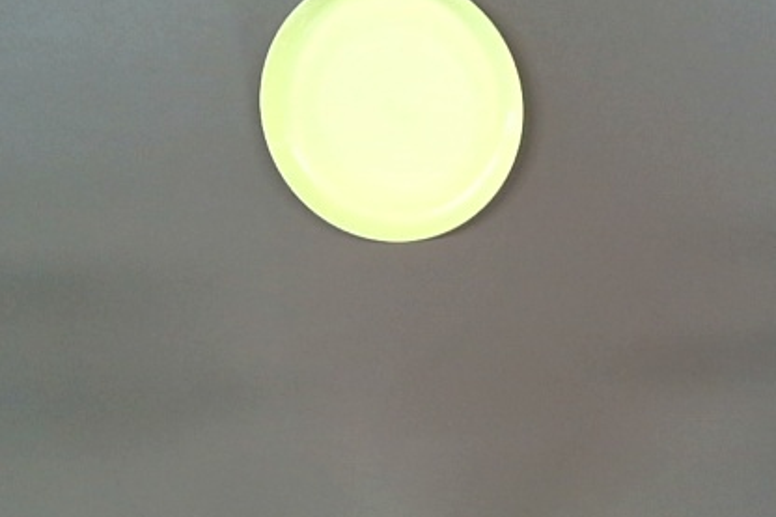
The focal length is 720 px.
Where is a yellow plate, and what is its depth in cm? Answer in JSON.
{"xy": [390, 86], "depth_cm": 51.5}
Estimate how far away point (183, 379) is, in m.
0.60
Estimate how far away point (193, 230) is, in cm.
55.4
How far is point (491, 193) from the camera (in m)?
0.53
